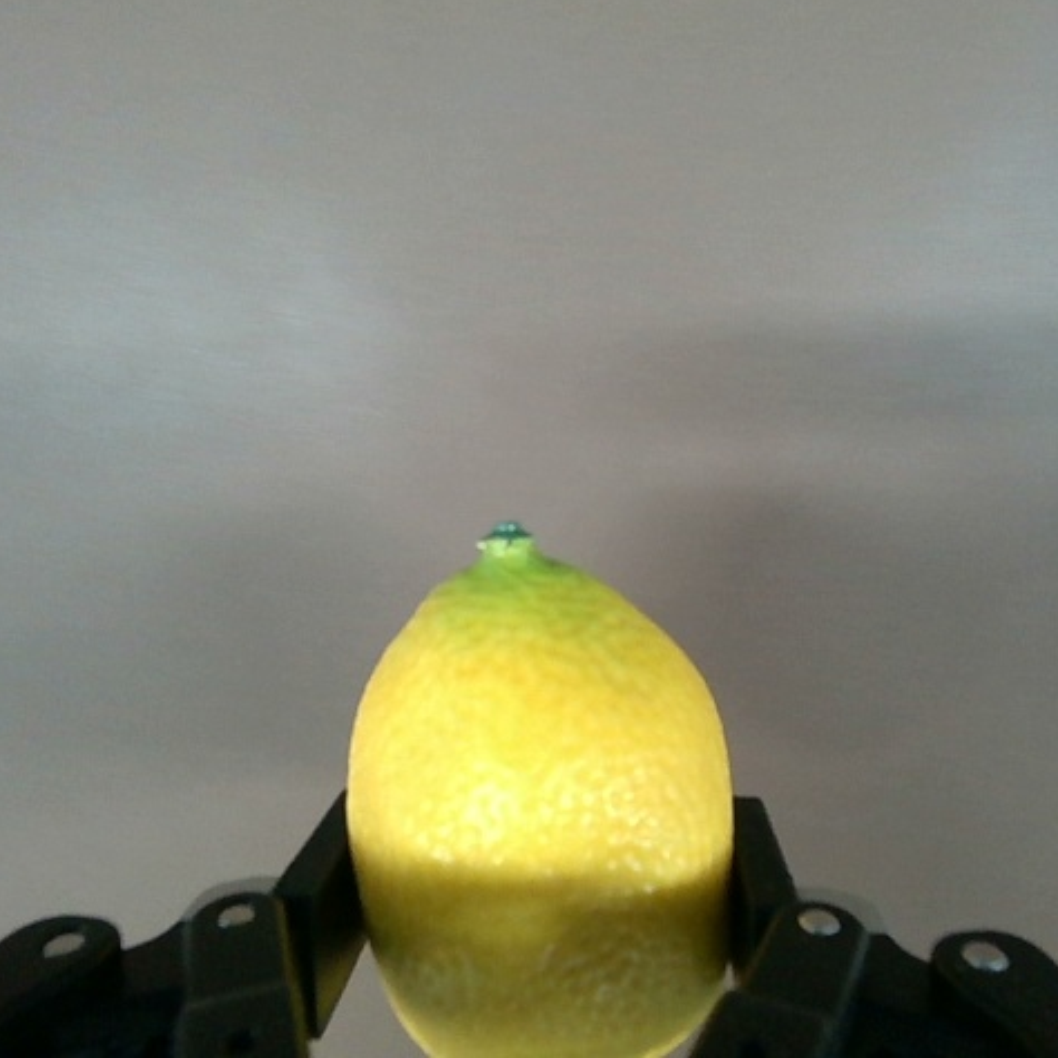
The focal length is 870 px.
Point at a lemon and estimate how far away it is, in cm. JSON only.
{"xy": [541, 795], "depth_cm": 11.7}
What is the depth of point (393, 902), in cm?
12.3
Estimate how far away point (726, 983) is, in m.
0.14
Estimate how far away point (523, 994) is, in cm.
11.8
